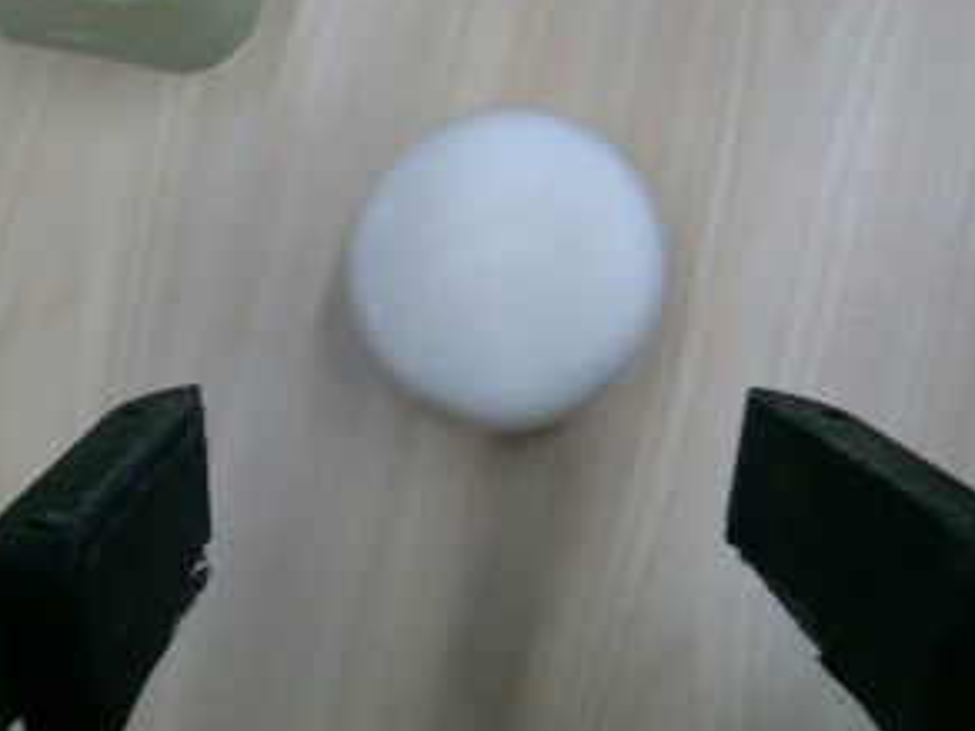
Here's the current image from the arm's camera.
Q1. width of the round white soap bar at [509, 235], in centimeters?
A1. 6.3 centimeters.

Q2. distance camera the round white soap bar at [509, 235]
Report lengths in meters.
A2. 0.141 meters.

